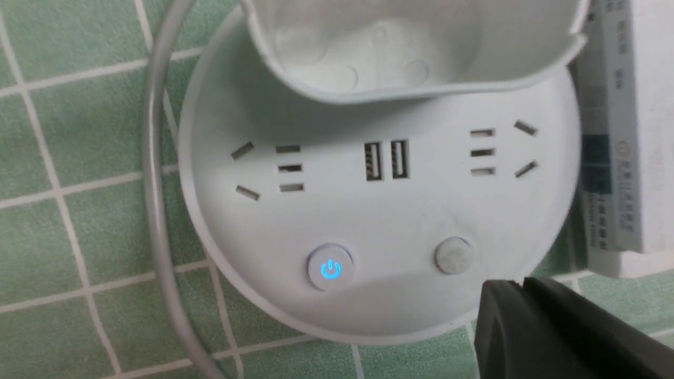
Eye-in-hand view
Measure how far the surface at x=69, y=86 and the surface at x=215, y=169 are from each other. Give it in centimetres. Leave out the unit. 6.8
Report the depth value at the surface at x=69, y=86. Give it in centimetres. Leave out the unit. 17.2
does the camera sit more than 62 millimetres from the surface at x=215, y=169 yes
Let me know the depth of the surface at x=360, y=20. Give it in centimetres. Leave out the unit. 15.0
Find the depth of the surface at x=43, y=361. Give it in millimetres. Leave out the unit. 191
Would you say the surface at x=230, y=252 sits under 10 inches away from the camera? yes
